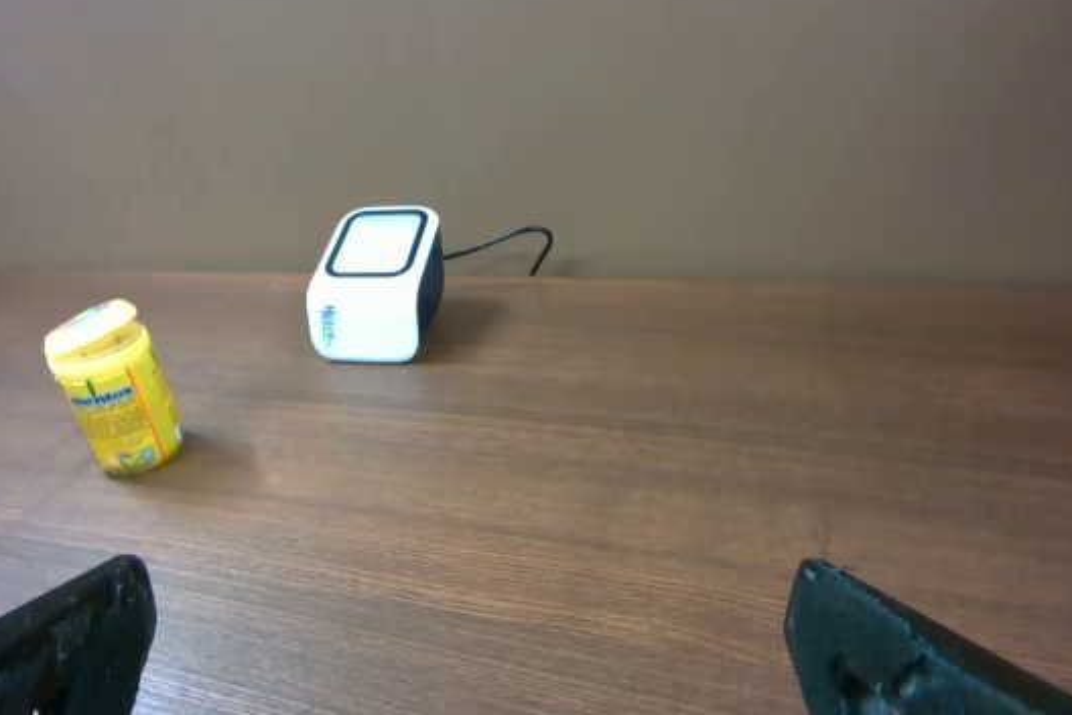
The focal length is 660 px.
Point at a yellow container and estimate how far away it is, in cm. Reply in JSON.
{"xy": [100, 352], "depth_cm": 38.2}
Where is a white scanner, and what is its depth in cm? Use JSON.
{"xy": [380, 275], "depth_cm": 50.5}
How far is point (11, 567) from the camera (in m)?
0.355
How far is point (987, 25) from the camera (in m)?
0.464
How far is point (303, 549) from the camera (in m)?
0.348
